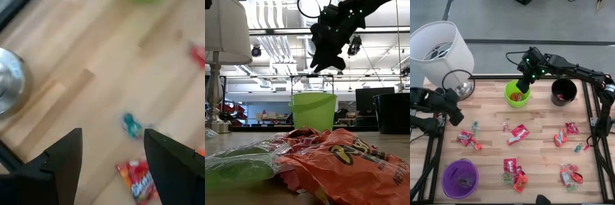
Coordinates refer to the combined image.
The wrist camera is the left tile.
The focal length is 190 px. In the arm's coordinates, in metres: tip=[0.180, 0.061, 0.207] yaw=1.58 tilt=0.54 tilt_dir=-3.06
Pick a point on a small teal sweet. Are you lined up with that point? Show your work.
Small teal sweet: at (130, 125)
Spot straight below the gripper: (109, 139)
Error right in the picture ≈ 0.037 m
Error up in the picture ≈ 0.023 m
Picture right, in the arm's axes = (cos(yaw), sin(yaw)) = (cos(1.58), sin(1.58)) = (-0.009, 1.000)
Picture up, in the arm's axes = (-sin(yaw), cos(yaw)) = (-1.000, -0.009)
Move = error right · picture right + error up · picture up = 0.037 · (-0.009, 1.000) + 0.023 · (-1.000, -0.009) = (-0.023, 0.037) m
Goal = tip + move = (0.180, 0.061) + (-0.023, 0.037) = (0.157, 0.098) m
Length of the move = √((-0.023)² + 0.037²) = 0.044 m
Lined up (within 0.02 m)? 0.044 ≥ 0.02, so no
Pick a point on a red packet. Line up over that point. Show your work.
Red packet: at (137, 179)
Spot straight below the gripper: (109, 139)
Error right in the picture ≈ 0.042 m
Error up in the picture ≈ -0.063 m
Picture right, in the arm's axes = (cos(yaw), sin(yaw)) = (cos(1.58), sin(1.58)) = (-0.009, 1.000)
Picture up, in the arm's axes = (-sin(yaw), cos(yaw)) = (-1.000, -0.009)
Move = error right · picture right + error up · picture up = 0.042 · (-0.009, 1.000) + (-0.063) · (-1.000, -0.009) = (0.063, 0.043) m
Goal = tip + move = (0.180, 0.061) + (0.063, 0.043) = (0.243, 0.104) m
Length of the move = √(0.063² + 0.043²) = 0.076 m
Lined up before moving (within 0.02 m)? 0.076 ≥ 0.02, so no
